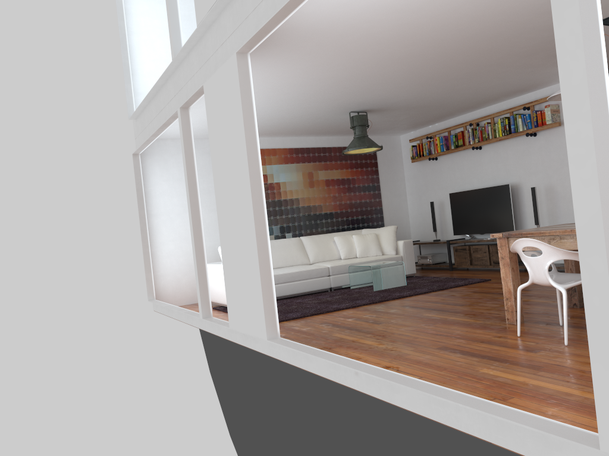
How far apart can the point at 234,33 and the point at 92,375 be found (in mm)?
5830

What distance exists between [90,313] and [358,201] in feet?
15.8

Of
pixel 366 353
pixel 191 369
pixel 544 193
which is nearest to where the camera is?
pixel 366 353

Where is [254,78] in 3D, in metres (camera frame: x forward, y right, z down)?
(5.33, -0.50, -1.51)

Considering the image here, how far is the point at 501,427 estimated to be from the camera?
2064 mm

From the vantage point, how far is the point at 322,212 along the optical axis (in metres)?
9.08

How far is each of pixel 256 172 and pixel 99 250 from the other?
5.73 meters

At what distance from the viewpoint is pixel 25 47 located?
25.3 feet

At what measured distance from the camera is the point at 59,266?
816 cm

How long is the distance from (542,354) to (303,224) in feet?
19.3

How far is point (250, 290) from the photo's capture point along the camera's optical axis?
3.99 metres

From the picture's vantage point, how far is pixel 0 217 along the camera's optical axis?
759 centimetres

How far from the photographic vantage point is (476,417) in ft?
7.14

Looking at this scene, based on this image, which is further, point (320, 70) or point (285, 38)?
point (320, 70)

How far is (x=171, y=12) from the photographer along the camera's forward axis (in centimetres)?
520

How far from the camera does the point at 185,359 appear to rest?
8.68 meters

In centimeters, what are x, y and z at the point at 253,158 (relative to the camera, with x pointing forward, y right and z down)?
(382, -37, -51)

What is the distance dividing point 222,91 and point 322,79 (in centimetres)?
180

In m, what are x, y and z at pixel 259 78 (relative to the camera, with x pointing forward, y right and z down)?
(5.35, -0.46, -1.52)

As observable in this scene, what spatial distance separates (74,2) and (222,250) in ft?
18.8

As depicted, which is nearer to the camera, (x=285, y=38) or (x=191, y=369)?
(x=285, y=38)

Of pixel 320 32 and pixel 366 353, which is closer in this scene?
pixel 366 353

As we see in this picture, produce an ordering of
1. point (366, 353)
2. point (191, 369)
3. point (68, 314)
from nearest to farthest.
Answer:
point (366, 353) → point (68, 314) → point (191, 369)
